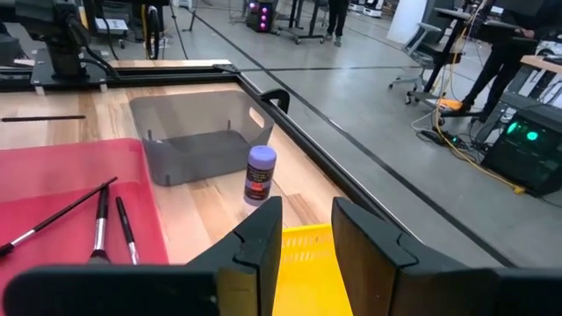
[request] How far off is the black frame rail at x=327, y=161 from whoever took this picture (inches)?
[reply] 20.0 inches
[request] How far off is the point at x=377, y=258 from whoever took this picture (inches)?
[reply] 2.6 inches
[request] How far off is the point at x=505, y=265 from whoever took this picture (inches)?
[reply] 62.7 inches
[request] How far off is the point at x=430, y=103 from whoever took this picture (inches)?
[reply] 125.0 inches
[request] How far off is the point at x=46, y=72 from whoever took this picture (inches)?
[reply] 22.8 inches
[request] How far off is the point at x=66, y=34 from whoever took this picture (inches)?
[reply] 21.0 inches
